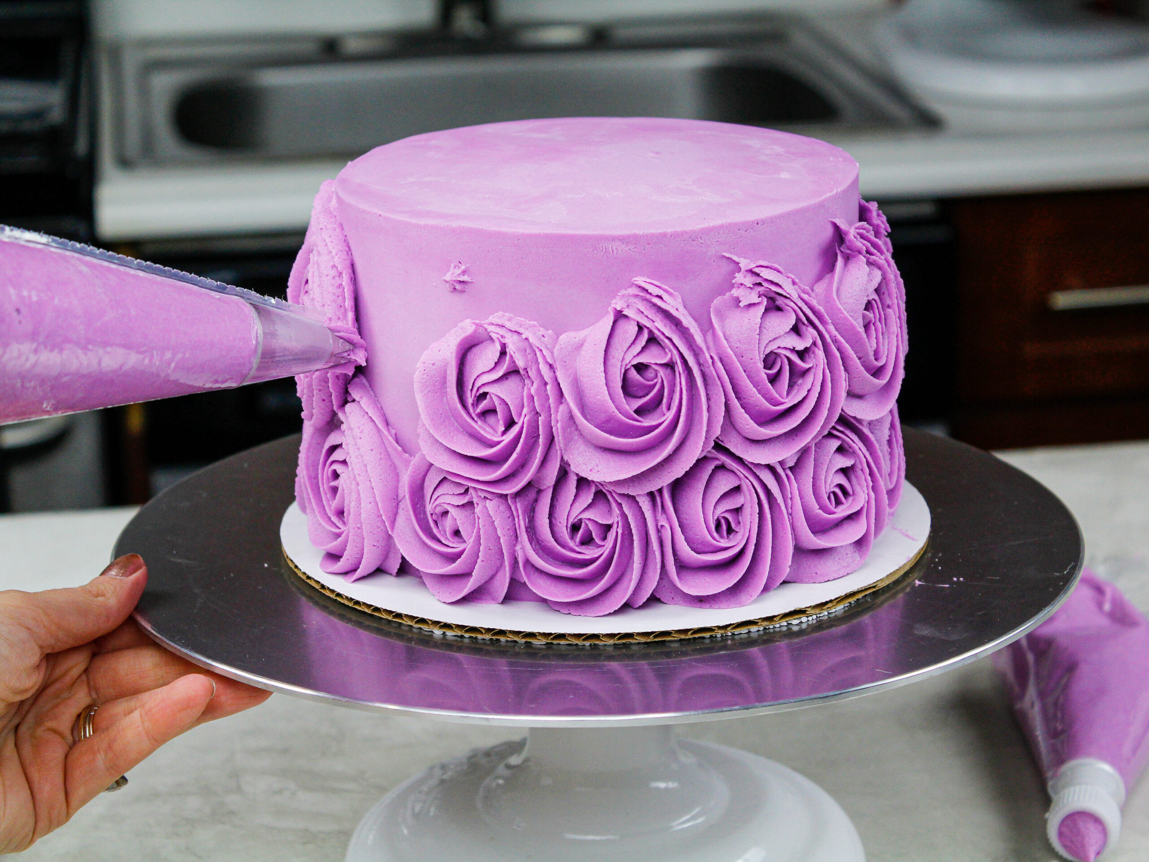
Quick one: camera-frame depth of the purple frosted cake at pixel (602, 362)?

69.4 cm

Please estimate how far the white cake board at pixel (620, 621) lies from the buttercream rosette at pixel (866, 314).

13.3 cm

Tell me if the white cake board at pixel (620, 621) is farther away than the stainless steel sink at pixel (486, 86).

no

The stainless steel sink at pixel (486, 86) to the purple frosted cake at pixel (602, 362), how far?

105.8 cm

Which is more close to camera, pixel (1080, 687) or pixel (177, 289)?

pixel (177, 289)

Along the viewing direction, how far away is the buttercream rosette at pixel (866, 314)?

74.0 cm

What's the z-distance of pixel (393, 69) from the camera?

169.4 cm

